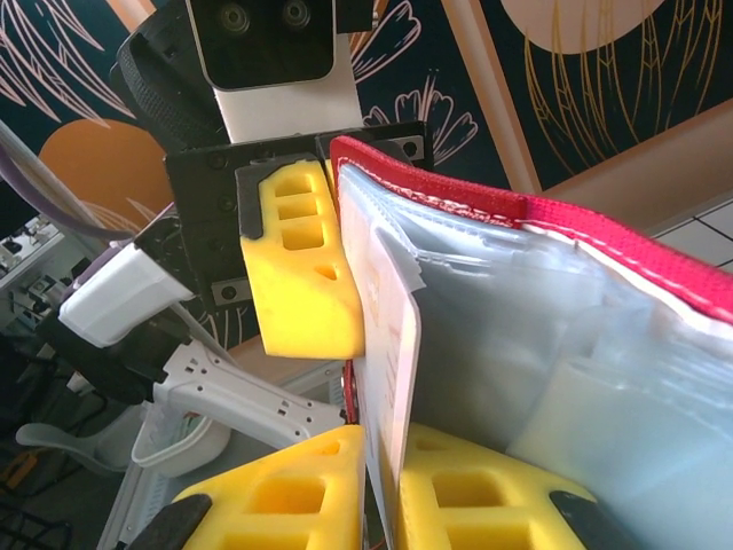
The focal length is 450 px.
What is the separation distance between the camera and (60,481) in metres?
2.344

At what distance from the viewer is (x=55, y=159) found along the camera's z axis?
60.9 centimetres

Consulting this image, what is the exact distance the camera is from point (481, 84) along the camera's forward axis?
2.018 feet

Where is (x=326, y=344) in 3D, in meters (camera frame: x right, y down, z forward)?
(-0.009, 0.015, 0.108)

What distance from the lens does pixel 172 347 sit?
0.461 metres

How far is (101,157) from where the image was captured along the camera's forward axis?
2.011 feet

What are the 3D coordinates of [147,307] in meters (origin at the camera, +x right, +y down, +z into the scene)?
(-0.174, 0.022, 0.357)

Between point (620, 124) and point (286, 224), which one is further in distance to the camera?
point (620, 124)

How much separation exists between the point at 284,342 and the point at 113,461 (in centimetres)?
148.4

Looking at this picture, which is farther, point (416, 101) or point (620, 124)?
point (620, 124)

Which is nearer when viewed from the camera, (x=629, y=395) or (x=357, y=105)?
(x=629, y=395)

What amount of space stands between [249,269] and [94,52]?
595 mm

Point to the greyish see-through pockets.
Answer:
[550,332]

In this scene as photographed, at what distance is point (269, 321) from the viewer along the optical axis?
0.116m

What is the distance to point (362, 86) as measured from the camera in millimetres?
599

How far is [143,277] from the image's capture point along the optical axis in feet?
1.057

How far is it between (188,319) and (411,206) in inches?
18.45

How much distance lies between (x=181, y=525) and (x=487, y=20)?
0.655m

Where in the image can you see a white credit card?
[387,332]
